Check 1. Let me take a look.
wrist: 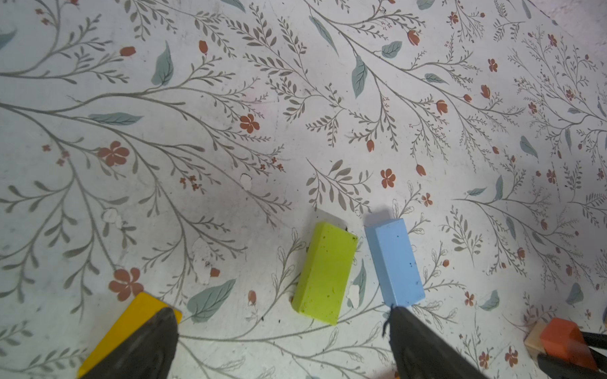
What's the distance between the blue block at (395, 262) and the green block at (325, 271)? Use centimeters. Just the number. 6.0
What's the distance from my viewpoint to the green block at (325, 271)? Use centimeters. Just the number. 15.9
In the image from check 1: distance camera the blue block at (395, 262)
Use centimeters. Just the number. 18.1
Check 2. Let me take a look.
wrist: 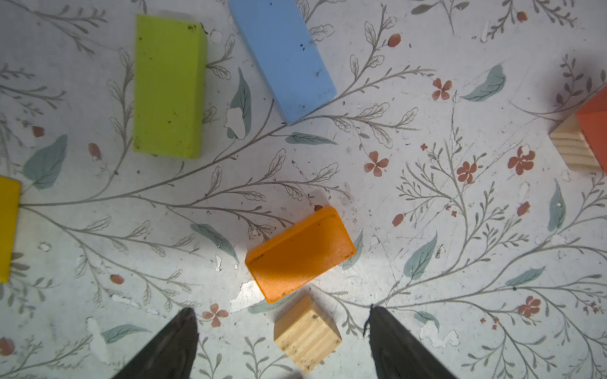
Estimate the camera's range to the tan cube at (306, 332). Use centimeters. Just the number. 13.4
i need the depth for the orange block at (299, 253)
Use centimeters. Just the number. 12.6
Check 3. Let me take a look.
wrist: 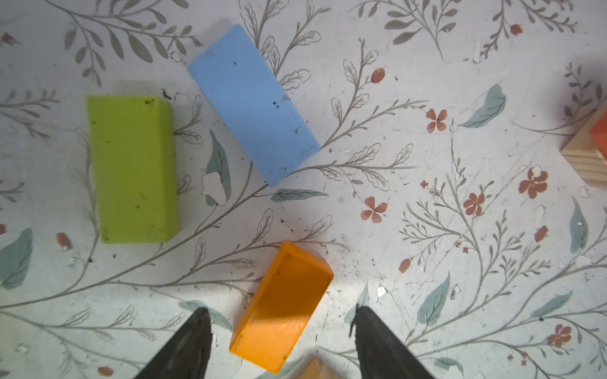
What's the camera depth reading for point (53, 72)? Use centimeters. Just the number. 9.6
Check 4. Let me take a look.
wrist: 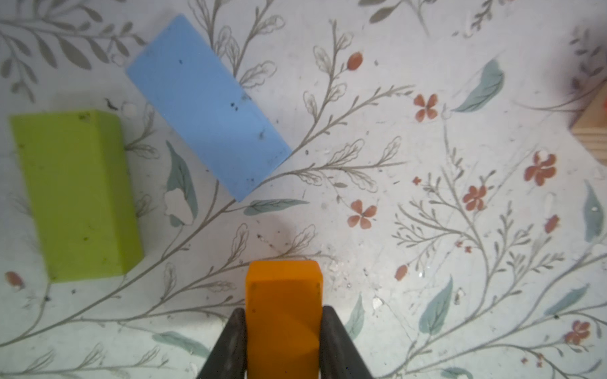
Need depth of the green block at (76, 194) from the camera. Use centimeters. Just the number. 7.8
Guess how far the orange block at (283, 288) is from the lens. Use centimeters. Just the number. 8.1
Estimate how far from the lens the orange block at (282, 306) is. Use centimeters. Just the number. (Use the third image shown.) 11.0
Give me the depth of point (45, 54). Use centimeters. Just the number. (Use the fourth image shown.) 8.2
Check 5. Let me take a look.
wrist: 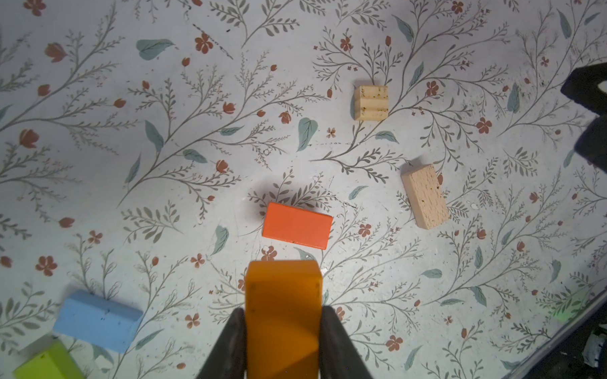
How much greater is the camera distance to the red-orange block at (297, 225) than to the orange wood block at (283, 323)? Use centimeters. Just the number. 11.9
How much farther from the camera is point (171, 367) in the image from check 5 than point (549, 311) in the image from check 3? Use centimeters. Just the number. 5.6
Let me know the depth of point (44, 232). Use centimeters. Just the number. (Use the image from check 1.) 11.7
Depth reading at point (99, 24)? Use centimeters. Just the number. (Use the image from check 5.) 19.1
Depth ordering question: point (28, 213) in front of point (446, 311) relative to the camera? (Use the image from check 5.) yes
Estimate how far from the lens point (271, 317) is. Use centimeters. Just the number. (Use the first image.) 15.6
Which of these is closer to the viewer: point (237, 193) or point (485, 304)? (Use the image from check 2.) point (237, 193)
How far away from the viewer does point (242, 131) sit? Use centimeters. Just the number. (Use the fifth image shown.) 21.9
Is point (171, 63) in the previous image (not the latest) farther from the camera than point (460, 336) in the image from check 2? no
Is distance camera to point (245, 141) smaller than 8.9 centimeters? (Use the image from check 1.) no
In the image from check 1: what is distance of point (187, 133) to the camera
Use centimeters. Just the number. 15.4
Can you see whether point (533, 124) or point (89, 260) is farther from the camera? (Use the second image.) point (533, 124)
